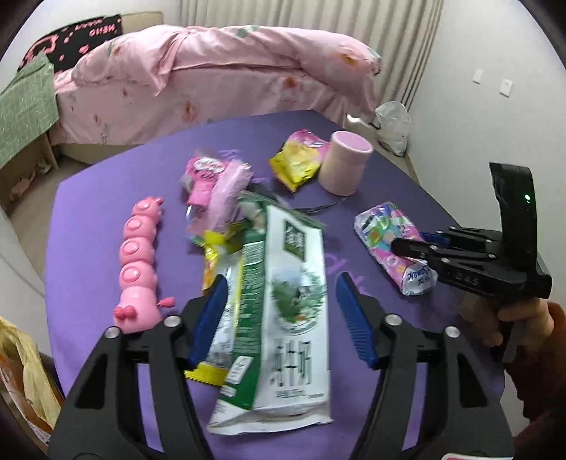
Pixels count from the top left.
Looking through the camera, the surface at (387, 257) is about 19 centimeters away.
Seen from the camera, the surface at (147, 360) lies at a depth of 6 centimeters.
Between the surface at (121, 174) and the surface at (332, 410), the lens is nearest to the surface at (332, 410).
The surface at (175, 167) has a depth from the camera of 25 centimeters.
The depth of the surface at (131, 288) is 13 centimeters.
